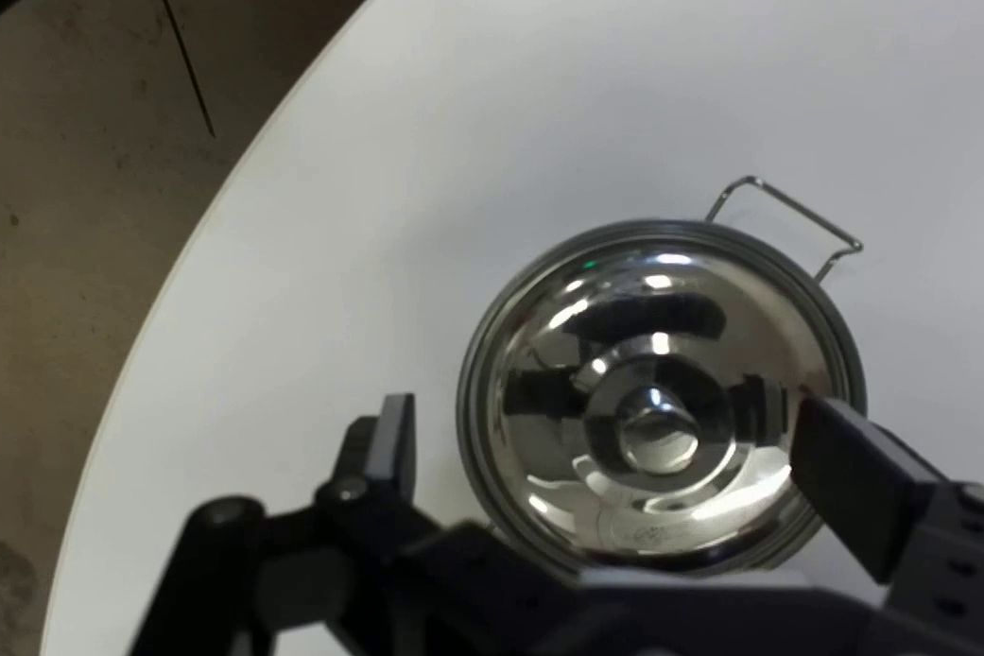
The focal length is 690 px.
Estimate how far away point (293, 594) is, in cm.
11.0
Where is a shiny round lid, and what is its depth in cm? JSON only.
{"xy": [662, 336], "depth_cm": 16.3}
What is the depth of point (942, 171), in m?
0.195
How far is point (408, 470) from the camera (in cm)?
13.4
